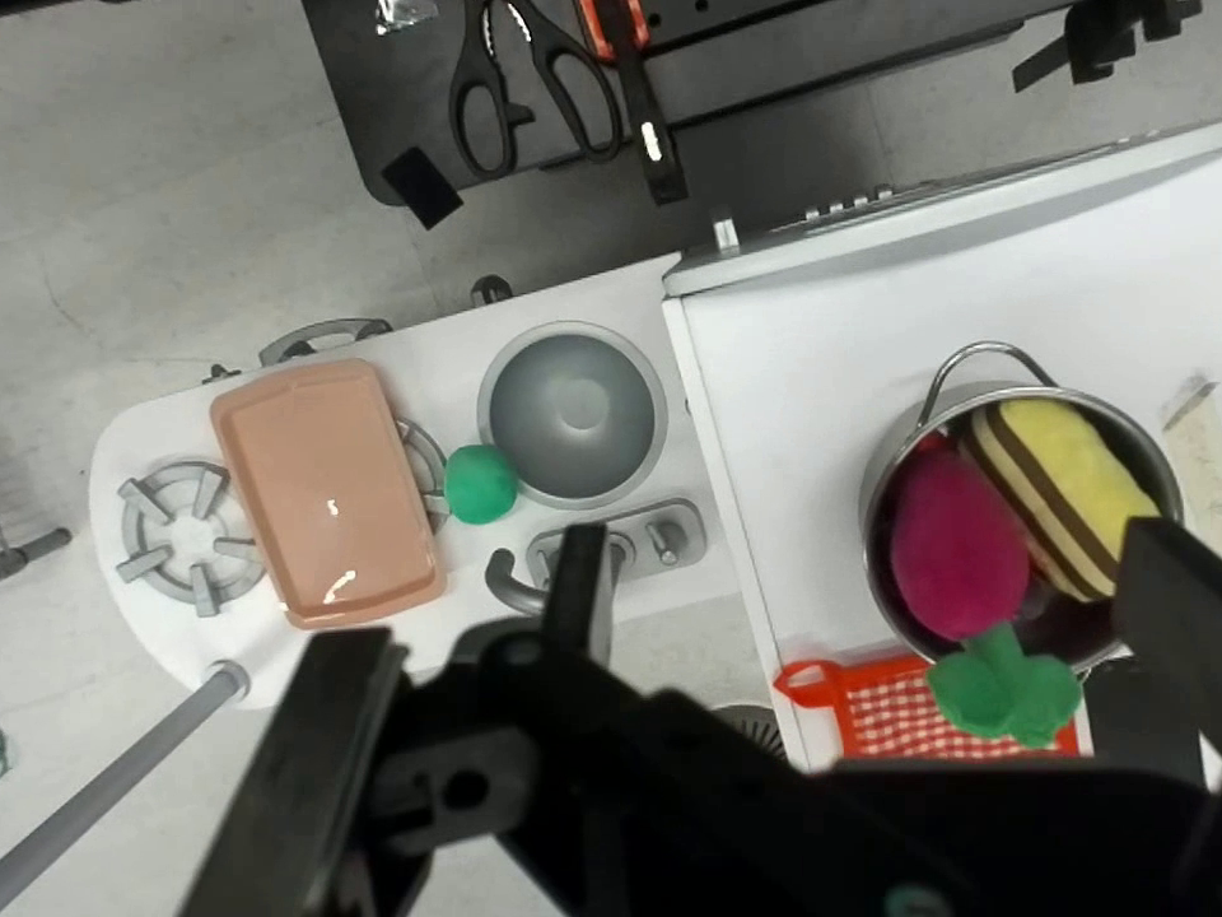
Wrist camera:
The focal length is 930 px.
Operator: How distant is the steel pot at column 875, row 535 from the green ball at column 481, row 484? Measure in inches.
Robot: 18.3 in
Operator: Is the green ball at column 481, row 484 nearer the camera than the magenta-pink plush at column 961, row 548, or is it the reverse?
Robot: the magenta-pink plush
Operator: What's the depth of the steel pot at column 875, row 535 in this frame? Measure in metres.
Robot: 0.376 m
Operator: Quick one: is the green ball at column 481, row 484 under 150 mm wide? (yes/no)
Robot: yes
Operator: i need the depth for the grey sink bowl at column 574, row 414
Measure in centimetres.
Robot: 83.8 cm
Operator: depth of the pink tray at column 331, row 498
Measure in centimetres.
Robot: 79.9 cm
